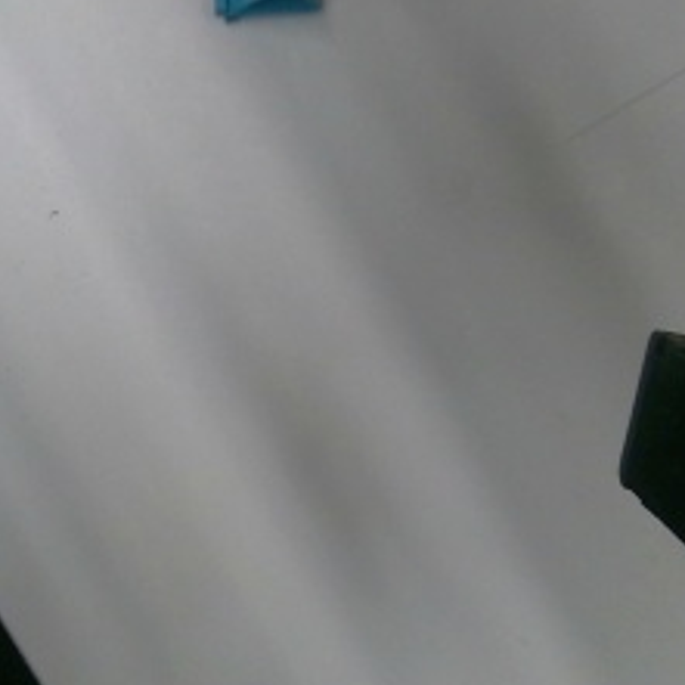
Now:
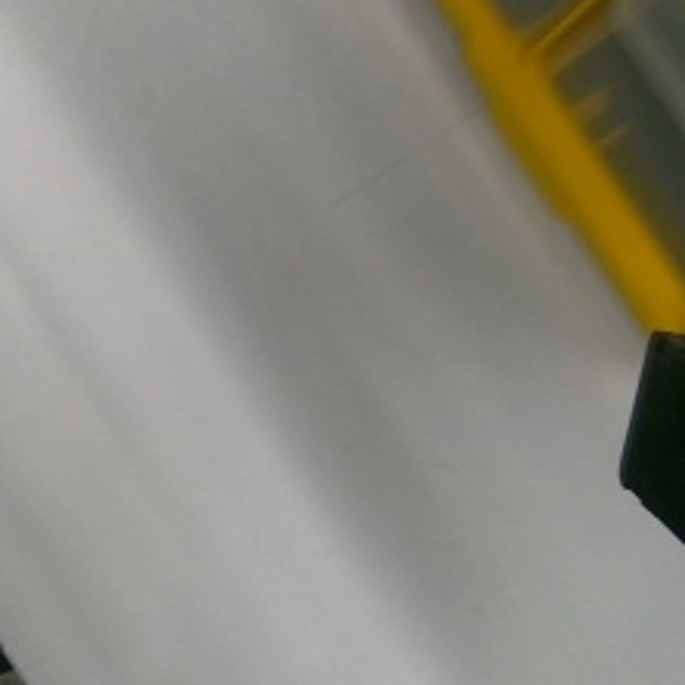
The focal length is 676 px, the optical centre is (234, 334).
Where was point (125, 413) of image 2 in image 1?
[254, 422]
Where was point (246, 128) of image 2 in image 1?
[446, 19]
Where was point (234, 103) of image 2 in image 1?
out of view
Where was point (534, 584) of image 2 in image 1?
out of view
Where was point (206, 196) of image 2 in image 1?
[382, 117]
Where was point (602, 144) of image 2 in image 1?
out of view
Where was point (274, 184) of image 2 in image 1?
[482, 102]
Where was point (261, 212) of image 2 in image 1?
[462, 142]
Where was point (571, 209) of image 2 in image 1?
out of view
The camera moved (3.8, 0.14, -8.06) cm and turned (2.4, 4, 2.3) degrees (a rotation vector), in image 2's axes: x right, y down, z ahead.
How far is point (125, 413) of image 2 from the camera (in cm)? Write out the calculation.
Same point in image 1: (254, 422)
Lens distortion: small
Without the rotation = (254, 422) rotated by (-2.4, -4, -2.3) degrees = (211, 451)
Shift in x = 211 − 125 = 86 px
Pixels from centre = 211 − 234 = -23 px
Depth = (focal length × move right − pixels from centre × move ahead) ÷ shift = (676 × 3.8 − (-23) × (-8.06)) ÷ 86 = (2568.8 − 185.38) ÷ 86 = 2383.42 ÷ 86 = 27.7 cm
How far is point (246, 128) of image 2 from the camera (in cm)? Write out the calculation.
Same point in image 1: (446, 19)
Lens distortion: small
Without the rotation = (446, 19) rotated by (-2.4, -4, -2.3) degrees = (380, 51)
Shift in x = 380 − 246 = 134 px
Pixels from centre = 380 − 234 = 146 px
Depth = (focal length × move right − pixels from centre × move ahead) ÷ shift = (676 × 3.8 − 146 × (-8.06)) ÷ 134 = (2568.8 − (-1176.76)) ÷ 134 = 3745.56 ÷ 134 = 28.0 cm
